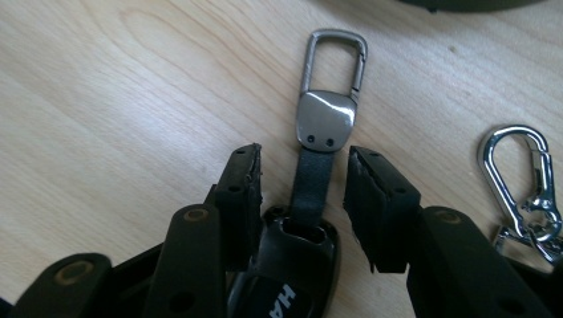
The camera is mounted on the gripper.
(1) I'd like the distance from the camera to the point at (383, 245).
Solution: That's 7.4 centimeters.
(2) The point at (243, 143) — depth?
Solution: Estimated at 11.3 centimeters.
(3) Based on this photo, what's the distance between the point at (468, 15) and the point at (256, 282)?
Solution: I'd say 11.5 centimeters.
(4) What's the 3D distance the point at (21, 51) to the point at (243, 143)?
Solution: About 9.4 centimeters.
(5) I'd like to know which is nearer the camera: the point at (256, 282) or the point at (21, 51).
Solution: The point at (256, 282), it seems.
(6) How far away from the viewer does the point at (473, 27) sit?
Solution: The point at (473, 27) sits about 10.1 centimeters away.
